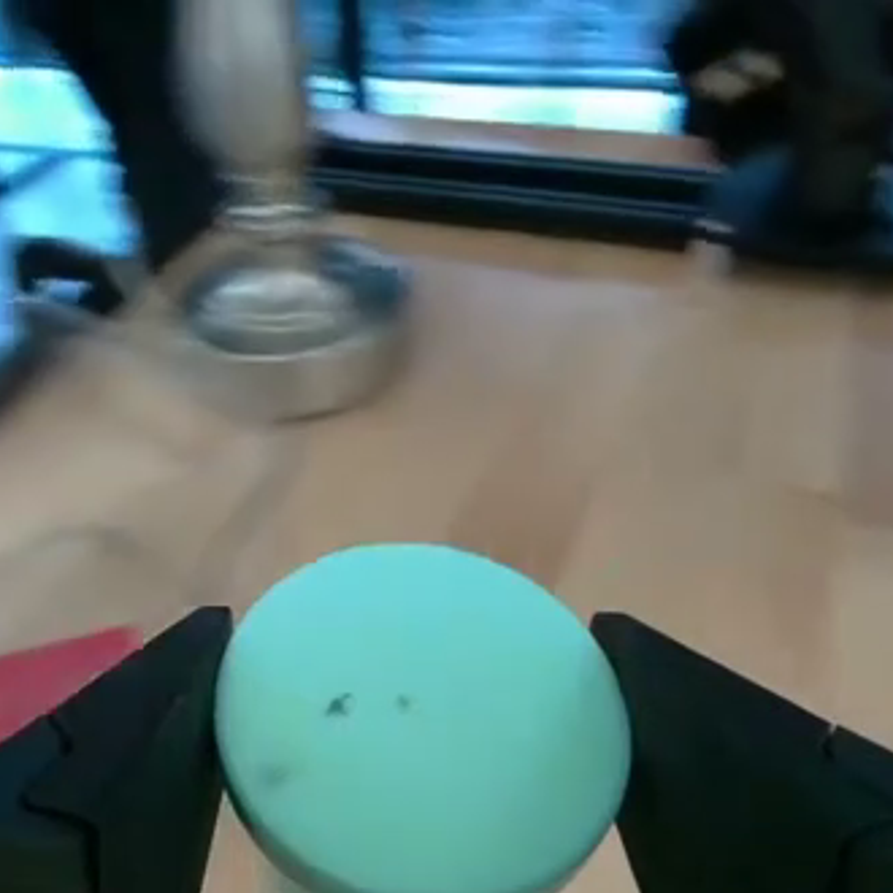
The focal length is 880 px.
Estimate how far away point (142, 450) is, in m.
0.420
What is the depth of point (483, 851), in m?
0.084
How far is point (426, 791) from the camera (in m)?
0.088
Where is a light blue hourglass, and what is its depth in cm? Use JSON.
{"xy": [420, 726], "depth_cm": 9.3}
